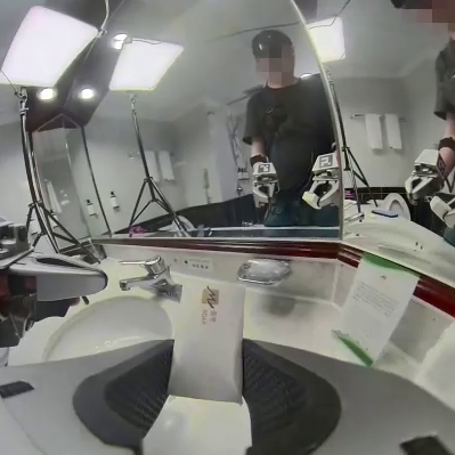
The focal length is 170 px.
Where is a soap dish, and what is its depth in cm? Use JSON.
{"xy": [263, 270], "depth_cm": 34.4}
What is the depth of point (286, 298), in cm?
36.9
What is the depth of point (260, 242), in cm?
37.3
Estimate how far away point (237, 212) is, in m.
2.401
